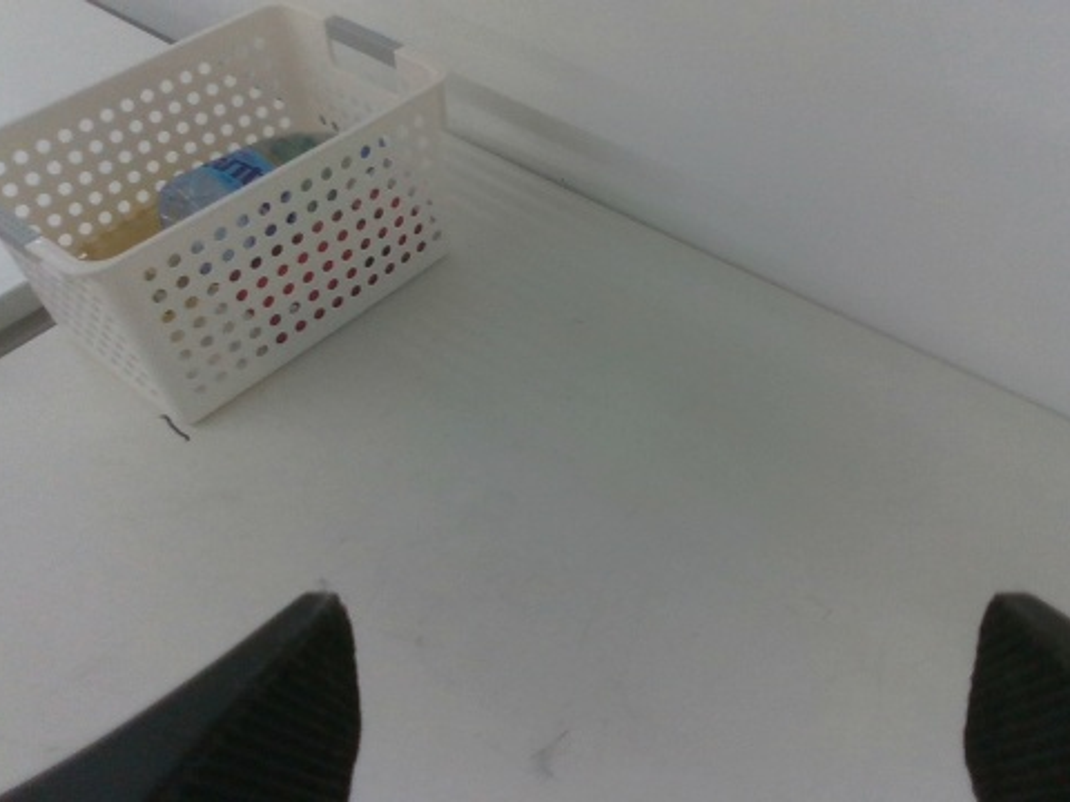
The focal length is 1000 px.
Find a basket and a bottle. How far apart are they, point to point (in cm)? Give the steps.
Basket: pixel (197, 310), depth ≈ 58.4 cm
Bottle: pixel (192, 188), depth ≈ 63.0 cm
Difference across the image ≈ 8.3 cm
Depth difference = 63.0 − 58.4 = 4.6 cm
Total distance = √(difference across the image² + depth difference²) = √(8.3² + 4.6²) = 9.5 cm
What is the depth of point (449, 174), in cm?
83.1
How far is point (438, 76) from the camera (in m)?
0.648
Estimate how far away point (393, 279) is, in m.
0.722
